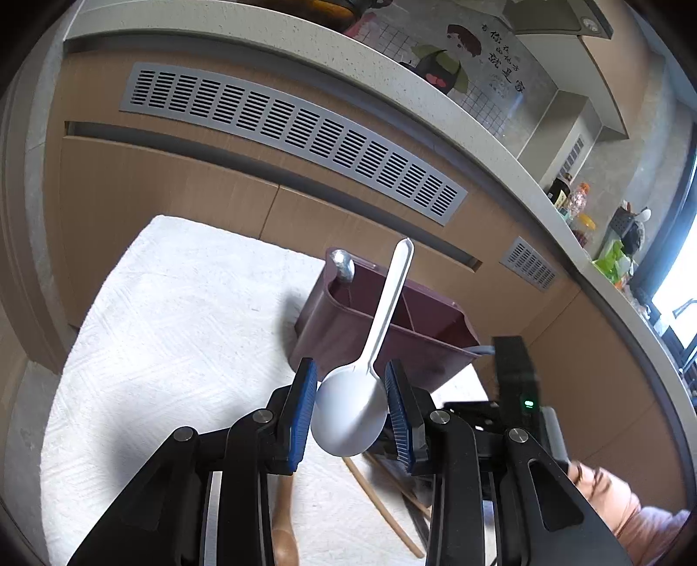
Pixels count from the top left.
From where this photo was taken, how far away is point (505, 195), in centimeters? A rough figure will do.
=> 43 cm
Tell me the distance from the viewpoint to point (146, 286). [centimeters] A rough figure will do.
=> 23 cm
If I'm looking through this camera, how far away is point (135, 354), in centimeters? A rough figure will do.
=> 18 cm
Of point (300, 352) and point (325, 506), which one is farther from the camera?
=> point (300, 352)
